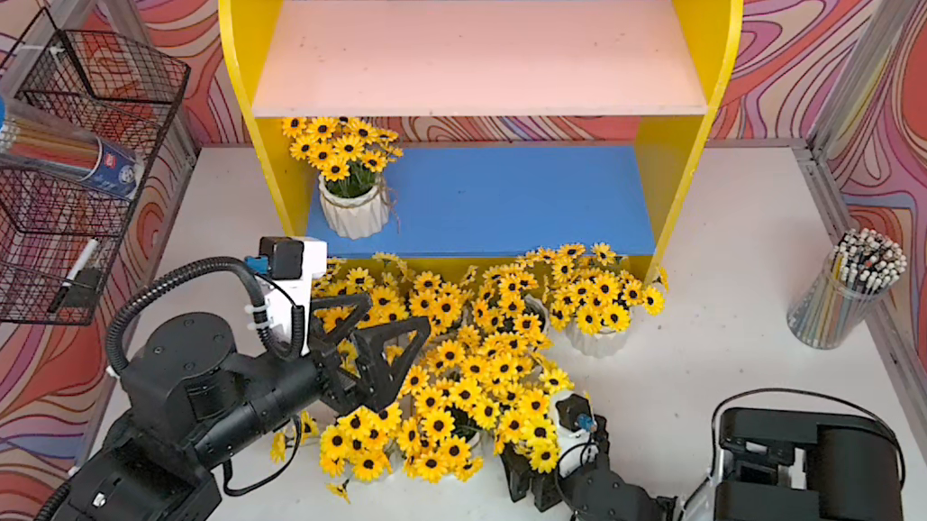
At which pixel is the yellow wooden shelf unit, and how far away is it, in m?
(667, 61), 0.744 m
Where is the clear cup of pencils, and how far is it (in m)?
(859, 269), 0.838 m
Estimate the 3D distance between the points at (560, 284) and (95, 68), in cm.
75.2
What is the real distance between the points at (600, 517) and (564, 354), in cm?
33.4
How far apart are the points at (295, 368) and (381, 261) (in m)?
0.383
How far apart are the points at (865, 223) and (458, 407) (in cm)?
82.0
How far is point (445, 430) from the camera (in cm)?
73.4
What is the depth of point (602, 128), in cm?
124.3
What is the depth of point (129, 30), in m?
1.029
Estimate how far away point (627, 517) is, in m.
0.642
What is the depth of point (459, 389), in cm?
76.2
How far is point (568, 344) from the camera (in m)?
0.966
